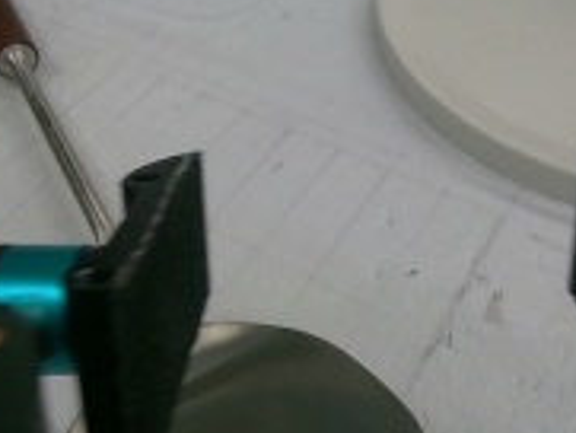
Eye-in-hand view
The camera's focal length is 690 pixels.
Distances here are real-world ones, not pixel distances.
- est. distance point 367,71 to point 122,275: 19.8 cm.
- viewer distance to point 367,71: 25.6 cm.
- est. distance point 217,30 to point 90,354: 22.6 cm.
